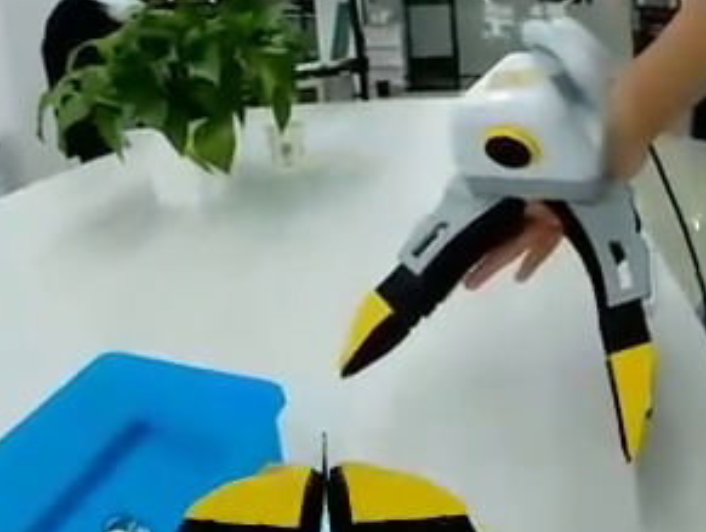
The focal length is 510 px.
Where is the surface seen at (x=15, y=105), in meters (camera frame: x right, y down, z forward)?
(-1.964, -0.916, 2.417)

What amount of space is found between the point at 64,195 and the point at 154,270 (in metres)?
0.514

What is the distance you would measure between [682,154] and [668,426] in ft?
16.719

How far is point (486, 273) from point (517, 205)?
0.054 meters

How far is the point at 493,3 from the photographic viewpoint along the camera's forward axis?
5.010 m

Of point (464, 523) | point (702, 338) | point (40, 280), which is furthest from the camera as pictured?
point (40, 280)

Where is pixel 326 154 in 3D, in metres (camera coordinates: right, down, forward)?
(-0.051, -0.218, 0.984)

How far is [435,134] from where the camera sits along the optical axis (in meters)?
1.100

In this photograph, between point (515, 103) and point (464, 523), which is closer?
point (464, 523)

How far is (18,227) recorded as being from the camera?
2.347 ft

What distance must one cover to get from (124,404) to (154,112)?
42.3 cm

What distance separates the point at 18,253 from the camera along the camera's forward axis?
0.595m

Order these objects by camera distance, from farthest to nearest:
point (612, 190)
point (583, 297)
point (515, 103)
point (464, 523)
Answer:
point (583, 297)
point (612, 190)
point (515, 103)
point (464, 523)

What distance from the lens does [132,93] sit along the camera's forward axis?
23.07 inches

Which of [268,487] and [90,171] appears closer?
[268,487]

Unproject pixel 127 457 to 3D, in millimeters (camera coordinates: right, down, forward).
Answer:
(-128, 113, 262)

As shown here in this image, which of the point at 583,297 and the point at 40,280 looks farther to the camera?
the point at 40,280

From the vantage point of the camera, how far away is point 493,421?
0.923 feet

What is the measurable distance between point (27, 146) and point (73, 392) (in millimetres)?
2979

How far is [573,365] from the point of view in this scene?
321mm

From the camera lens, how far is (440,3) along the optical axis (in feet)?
16.776

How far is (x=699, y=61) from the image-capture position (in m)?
0.236

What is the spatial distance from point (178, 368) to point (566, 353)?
0.253 meters
